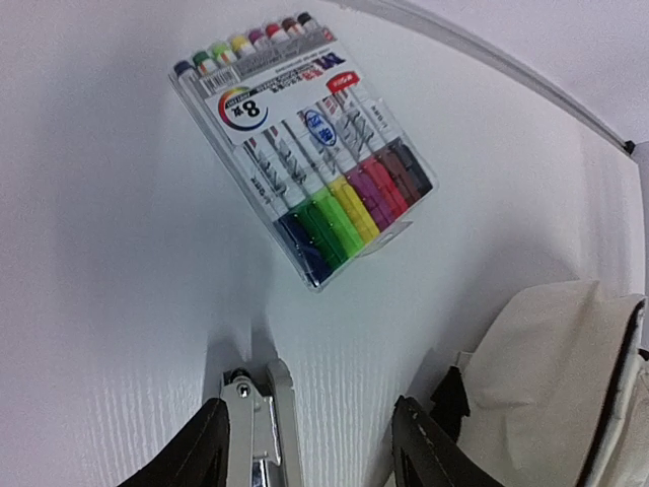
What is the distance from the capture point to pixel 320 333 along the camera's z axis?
18.9 centimetres

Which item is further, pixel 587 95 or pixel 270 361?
pixel 587 95

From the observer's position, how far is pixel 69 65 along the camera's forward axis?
0.14 metres

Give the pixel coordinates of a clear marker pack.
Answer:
(305, 183)

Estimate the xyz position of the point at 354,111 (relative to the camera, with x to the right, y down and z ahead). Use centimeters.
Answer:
(2.3, -7.4, 19.3)

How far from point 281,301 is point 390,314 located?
2.78 inches

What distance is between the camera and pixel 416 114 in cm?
22.6

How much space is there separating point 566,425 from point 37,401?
0.974 feet

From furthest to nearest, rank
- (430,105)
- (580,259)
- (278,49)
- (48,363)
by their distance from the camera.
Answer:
(580,259), (430,105), (278,49), (48,363)

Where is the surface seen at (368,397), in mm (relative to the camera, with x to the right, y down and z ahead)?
(33, 99, 198)

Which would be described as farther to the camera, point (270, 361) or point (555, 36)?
point (555, 36)

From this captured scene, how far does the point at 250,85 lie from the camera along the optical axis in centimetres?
17.0

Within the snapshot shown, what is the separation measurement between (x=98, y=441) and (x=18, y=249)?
110 millimetres

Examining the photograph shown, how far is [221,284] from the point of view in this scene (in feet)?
0.56

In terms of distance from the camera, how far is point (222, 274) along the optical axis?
172 mm

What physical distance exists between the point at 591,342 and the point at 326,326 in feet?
0.62

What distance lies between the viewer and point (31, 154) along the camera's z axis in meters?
0.14

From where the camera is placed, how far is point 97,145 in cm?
15.0
